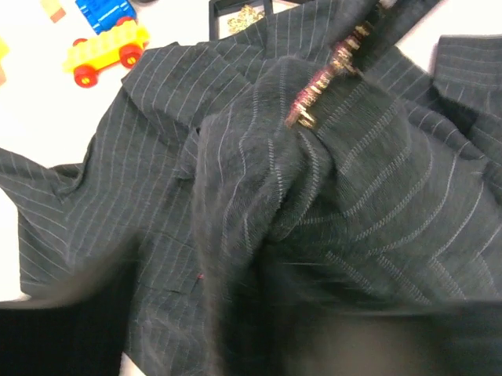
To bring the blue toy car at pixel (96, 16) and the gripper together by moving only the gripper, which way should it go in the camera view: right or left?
Left.
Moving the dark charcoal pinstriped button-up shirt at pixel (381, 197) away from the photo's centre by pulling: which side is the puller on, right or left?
Right.
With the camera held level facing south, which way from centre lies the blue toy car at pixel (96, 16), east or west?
East.
